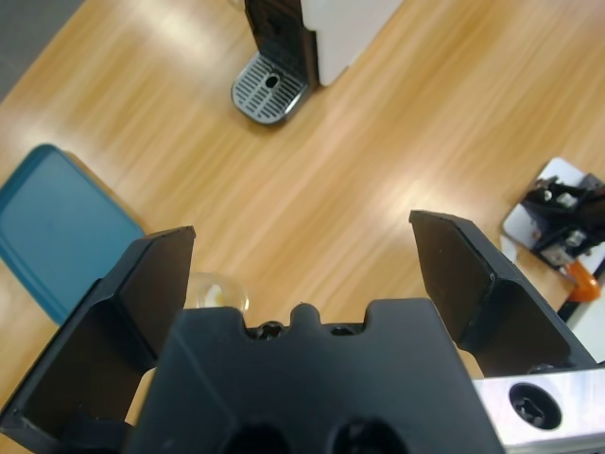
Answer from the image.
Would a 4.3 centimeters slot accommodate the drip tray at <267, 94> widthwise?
No.

